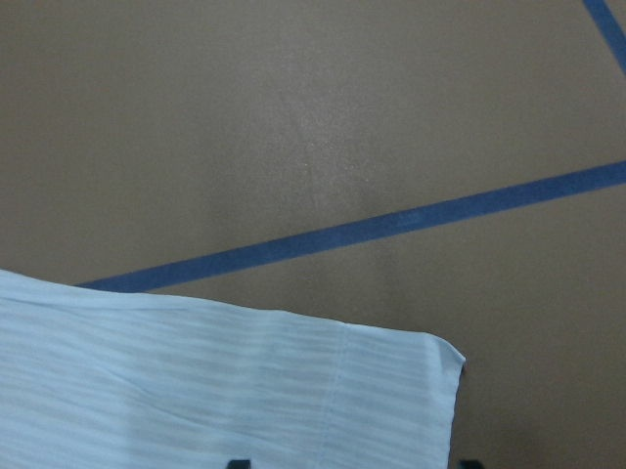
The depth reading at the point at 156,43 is 250 mm.
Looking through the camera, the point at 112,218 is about 213 mm away.
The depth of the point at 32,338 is 194 mm.
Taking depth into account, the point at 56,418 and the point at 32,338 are 36 mm apart.
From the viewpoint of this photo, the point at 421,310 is 183 mm away.
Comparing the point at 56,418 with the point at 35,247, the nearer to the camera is the point at 56,418.
